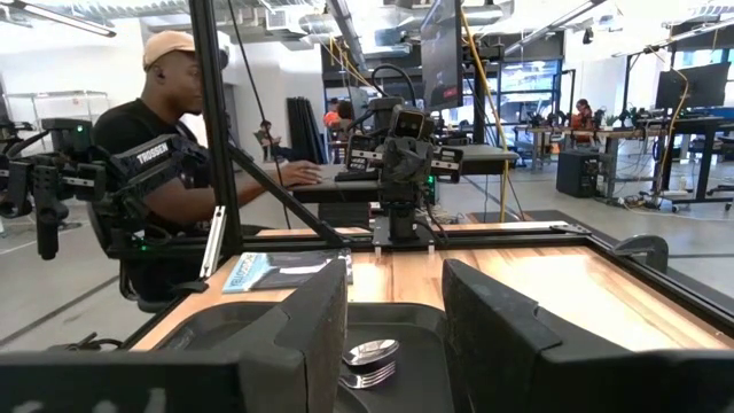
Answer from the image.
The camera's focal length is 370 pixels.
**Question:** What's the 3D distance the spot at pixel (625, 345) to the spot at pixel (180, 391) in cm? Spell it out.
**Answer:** Fifty-three centimetres.

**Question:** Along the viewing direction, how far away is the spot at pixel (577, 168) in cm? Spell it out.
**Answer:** Four hundred ninety-one centimetres.

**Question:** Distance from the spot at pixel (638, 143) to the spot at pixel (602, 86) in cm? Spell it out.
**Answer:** One hundred two centimetres.

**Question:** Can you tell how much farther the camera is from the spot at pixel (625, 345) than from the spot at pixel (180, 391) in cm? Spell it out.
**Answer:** Thirty-nine centimetres.

